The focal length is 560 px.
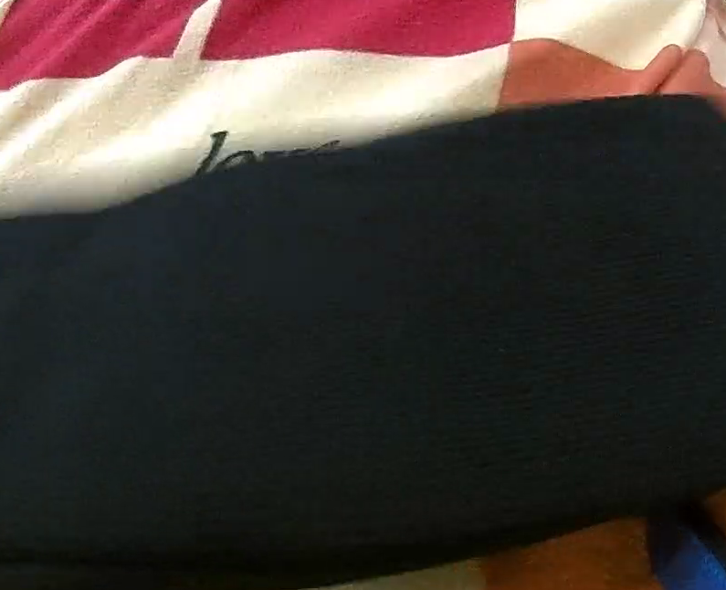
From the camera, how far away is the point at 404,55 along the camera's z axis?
19.9 cm

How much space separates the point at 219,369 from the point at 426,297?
4.0 cm

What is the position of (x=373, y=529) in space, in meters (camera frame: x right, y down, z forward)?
(0.001, 0.035, 0.079)

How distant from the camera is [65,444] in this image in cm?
9.4

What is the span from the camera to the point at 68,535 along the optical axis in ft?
0.270

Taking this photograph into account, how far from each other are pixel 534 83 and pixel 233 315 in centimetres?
13.7

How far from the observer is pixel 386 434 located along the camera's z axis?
0.286 feet

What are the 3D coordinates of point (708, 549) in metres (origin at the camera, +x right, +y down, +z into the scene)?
(0.059, 0.043, 0.076)

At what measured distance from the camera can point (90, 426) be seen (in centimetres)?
9.5

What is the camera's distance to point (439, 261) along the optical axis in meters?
0.108

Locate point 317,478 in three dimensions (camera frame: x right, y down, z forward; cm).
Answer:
(-0.7, 2.8, 8.4)

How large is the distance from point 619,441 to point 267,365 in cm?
6.1

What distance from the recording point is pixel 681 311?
0.304ft

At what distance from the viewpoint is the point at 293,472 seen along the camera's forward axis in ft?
0.280

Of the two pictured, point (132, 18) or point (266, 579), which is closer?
point (266, 579)

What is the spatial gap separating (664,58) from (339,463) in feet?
0.641

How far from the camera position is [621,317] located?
0.308 ft

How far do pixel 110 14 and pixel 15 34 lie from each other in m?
0.061

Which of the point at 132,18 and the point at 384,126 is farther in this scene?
the point at 132,18

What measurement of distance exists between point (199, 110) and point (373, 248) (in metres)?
0.126

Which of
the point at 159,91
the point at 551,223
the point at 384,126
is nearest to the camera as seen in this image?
the point at 551,223

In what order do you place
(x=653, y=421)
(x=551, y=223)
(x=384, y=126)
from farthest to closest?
(x=384, y=126) > (x=551, y=223) > (x=653, y=421)

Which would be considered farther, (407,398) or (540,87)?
(540,87)
